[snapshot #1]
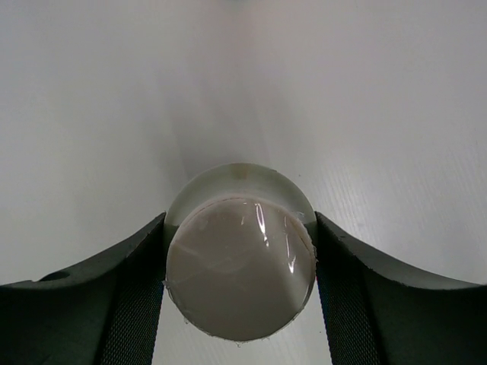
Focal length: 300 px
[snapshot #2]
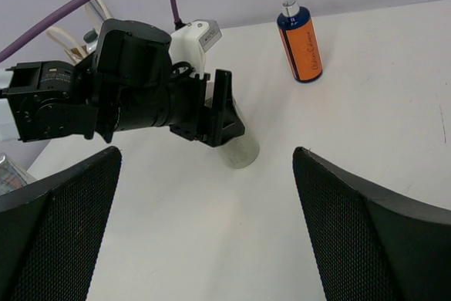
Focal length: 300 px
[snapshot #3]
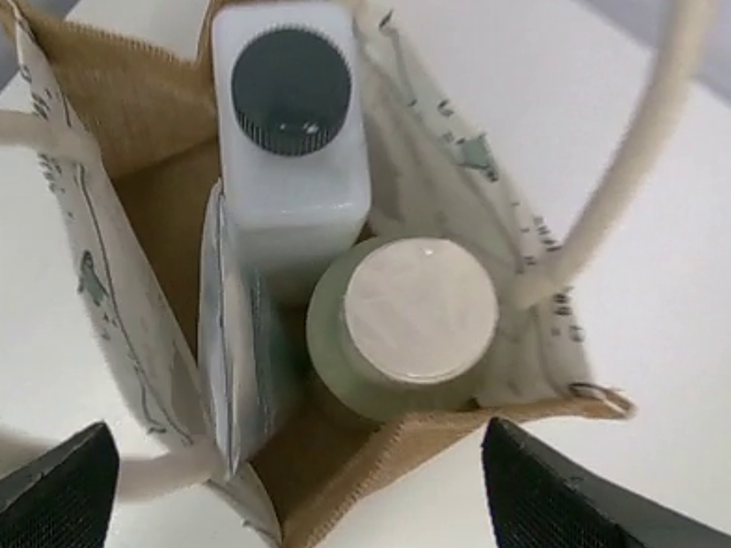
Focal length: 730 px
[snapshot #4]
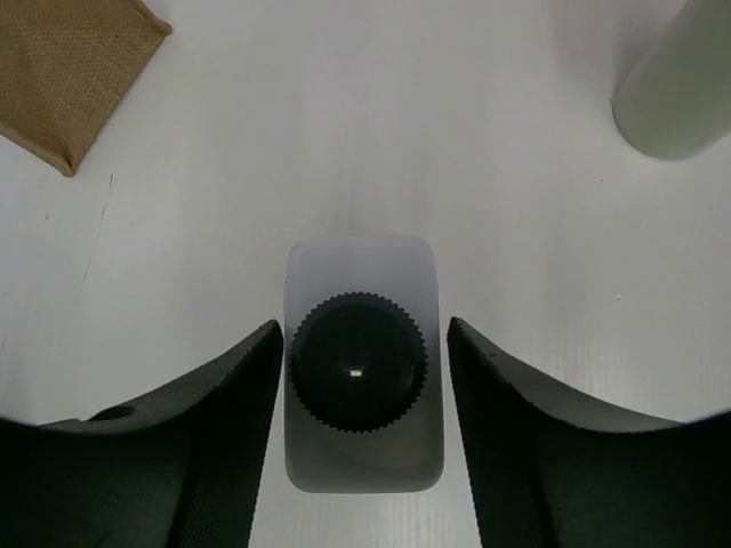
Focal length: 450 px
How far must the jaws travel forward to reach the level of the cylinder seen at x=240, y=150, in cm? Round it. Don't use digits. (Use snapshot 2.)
Nineteen centimetres.

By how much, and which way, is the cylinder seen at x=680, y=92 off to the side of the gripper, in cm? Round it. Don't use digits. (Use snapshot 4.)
Sixteen centimetres to the right.

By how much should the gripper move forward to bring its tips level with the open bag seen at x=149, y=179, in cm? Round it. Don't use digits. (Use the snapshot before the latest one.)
Twenty-three centimetres.

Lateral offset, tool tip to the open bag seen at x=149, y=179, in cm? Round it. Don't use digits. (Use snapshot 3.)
Eight centimetres to the left.

